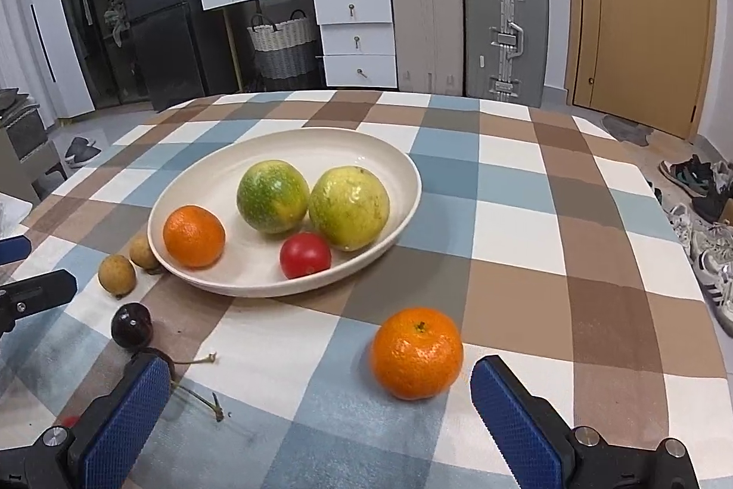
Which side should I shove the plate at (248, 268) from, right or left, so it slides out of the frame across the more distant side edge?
left
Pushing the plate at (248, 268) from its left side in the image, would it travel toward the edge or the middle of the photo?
the middle
